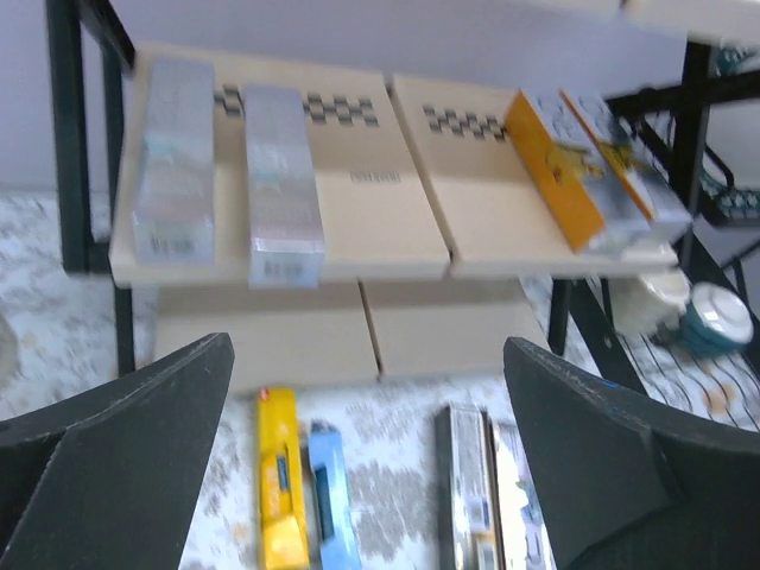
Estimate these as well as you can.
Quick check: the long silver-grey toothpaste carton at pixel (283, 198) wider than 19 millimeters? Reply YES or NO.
YES

